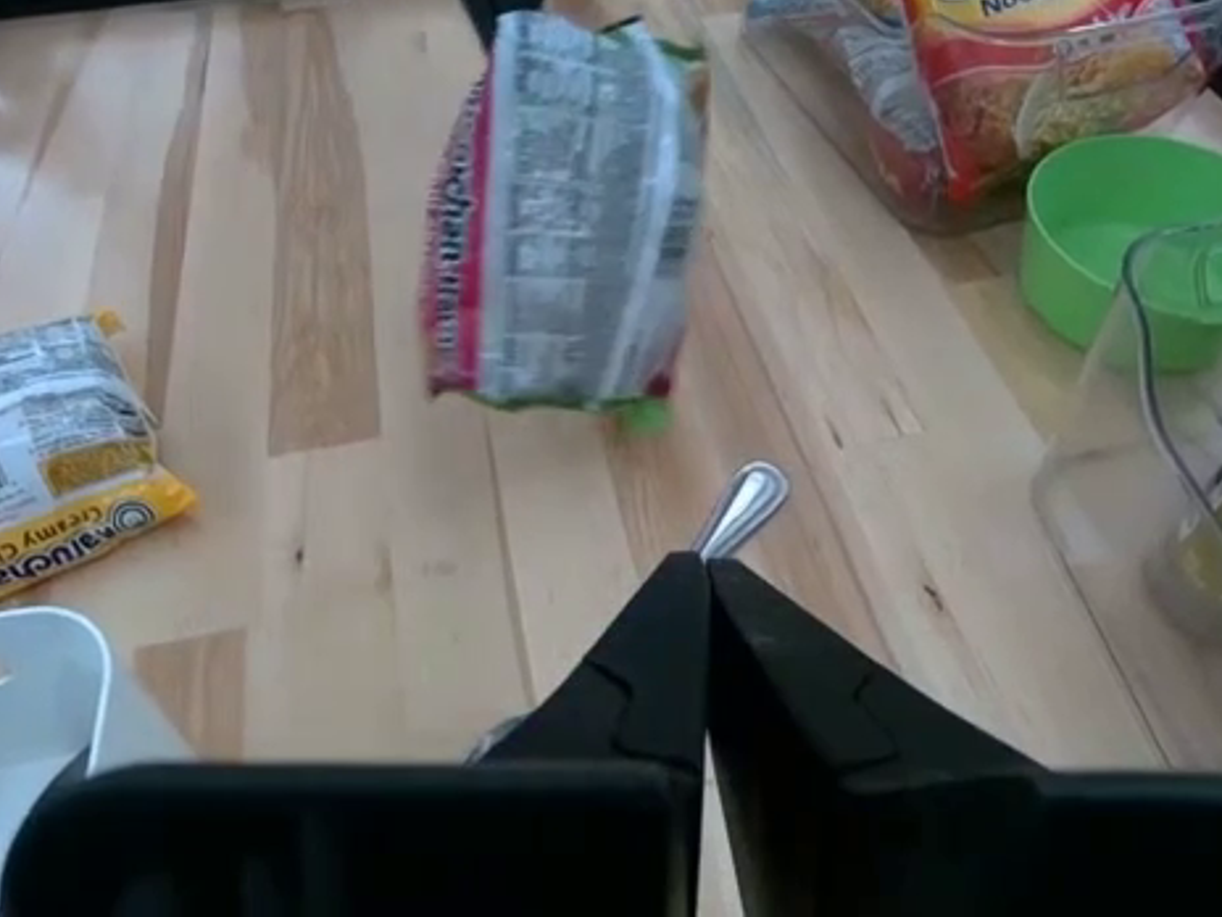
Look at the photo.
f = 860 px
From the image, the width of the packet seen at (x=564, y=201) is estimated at 84 millimeters.
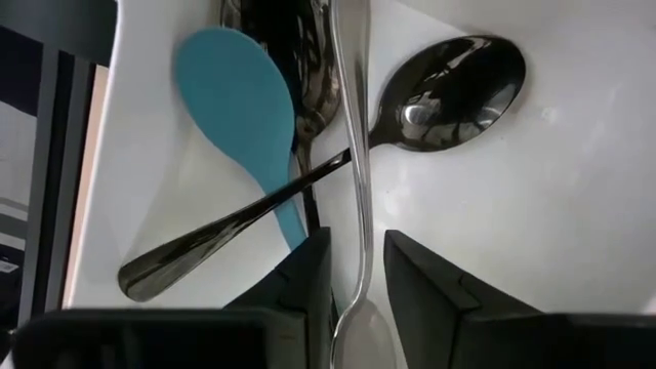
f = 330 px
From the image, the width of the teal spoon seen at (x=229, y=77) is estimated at 35 millimeters.
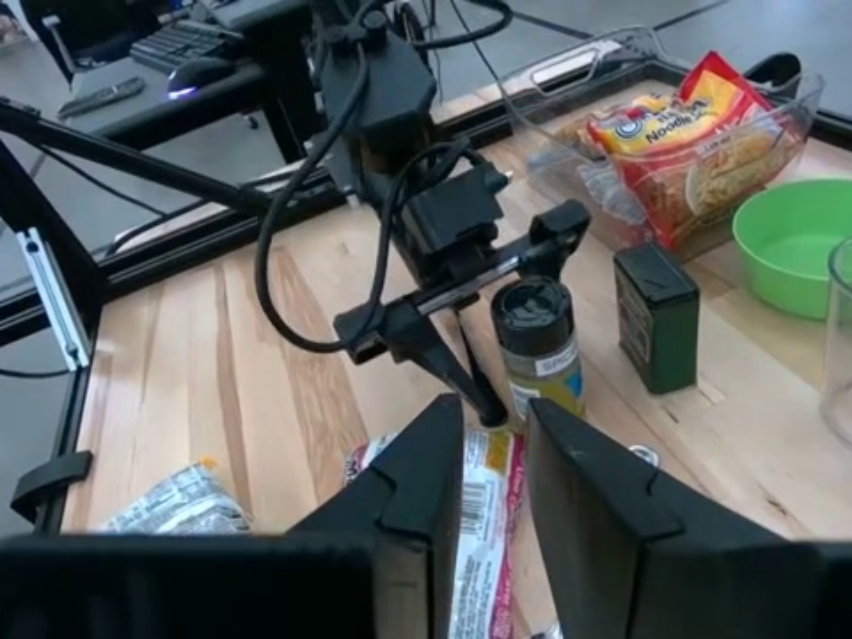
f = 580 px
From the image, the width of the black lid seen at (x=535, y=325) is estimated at 41 millimeters.
